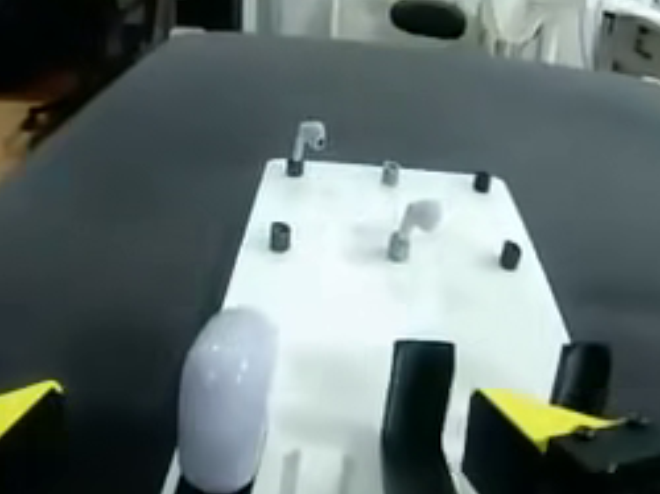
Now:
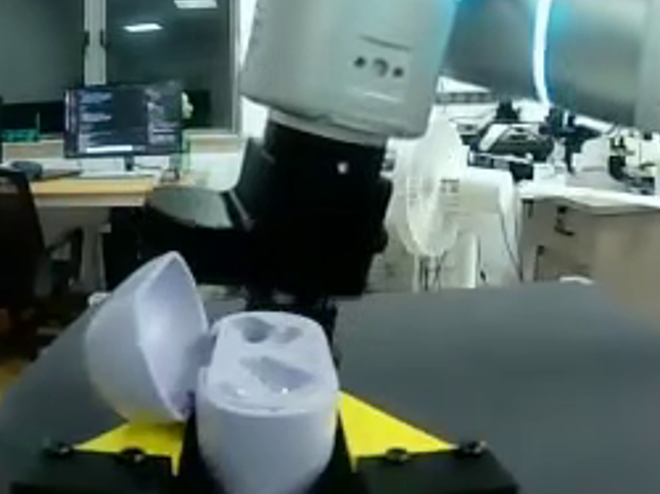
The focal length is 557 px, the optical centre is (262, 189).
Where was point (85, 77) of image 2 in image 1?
out of view
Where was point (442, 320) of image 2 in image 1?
[525, 84]
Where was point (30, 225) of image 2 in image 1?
out of view
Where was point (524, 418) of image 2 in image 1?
[605, 179]
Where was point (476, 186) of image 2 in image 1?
out of view
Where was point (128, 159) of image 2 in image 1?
out of view
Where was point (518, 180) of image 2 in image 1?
out of view
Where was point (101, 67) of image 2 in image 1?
out of view
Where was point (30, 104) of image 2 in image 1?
out of view
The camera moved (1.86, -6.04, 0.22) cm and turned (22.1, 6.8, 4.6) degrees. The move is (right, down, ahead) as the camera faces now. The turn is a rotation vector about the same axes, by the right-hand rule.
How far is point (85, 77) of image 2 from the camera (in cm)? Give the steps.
Same point in image 1: out of view, so can't triangulate
Depth by eye ≈ 301.8 cm
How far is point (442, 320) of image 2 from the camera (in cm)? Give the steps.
Same point in image 1: (525, 84)
Lens distortion: too large to triangulate
Depth by eye ≈ 60.4 cm
